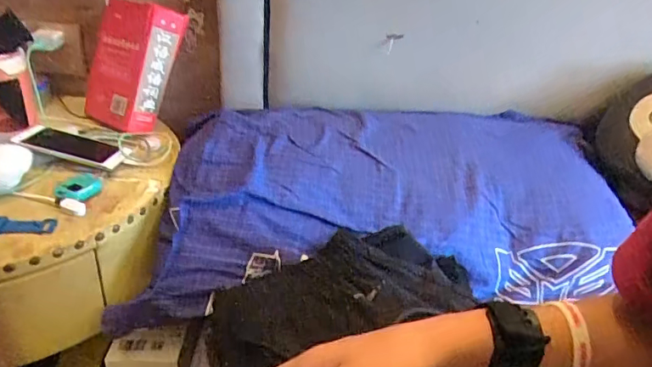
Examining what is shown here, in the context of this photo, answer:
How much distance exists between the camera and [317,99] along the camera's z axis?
1.04m

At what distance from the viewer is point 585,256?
0.67 metres

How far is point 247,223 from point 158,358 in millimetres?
223

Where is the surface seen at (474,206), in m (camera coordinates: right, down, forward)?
(0.206, 0.032, 0.684)

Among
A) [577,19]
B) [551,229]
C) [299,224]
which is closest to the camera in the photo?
[299,224]

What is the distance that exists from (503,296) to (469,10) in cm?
61.3

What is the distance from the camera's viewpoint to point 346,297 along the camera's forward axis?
493 mm

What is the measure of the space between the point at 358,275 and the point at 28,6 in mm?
926

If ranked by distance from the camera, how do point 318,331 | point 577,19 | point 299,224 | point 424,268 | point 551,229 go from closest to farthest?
1. point 318,331
2. point 424,268
3. point 299,224
4. point 551,229
5. point 577,19

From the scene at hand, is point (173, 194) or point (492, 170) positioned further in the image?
point (492, 170)

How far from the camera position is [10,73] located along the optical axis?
687 mm

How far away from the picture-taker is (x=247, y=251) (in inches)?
23.55

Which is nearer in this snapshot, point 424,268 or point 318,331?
point 318,331

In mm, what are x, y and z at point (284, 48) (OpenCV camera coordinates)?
(-67, -217, 797)

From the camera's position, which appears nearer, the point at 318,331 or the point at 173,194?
the point at 318,331

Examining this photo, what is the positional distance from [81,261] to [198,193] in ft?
0.50

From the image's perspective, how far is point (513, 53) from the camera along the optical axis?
125.9cm

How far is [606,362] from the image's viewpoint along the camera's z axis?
0.36 metres

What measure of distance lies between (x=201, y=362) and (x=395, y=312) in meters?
0.23

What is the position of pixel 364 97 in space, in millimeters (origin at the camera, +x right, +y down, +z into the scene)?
(85, -189, 1080)

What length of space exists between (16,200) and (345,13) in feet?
1.57

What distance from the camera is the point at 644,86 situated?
932 mm

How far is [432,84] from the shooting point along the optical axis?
3.929ft
